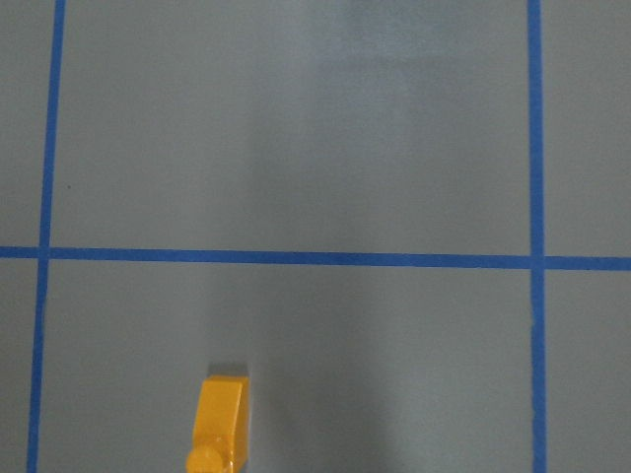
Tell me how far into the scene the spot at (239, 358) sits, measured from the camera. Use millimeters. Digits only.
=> 362
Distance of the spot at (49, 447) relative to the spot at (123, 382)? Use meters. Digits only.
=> 0.086
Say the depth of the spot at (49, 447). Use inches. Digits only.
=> 14.9
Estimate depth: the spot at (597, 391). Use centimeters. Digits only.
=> 32.8
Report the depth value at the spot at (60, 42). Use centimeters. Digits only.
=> 39.8
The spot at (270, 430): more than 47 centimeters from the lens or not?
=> no
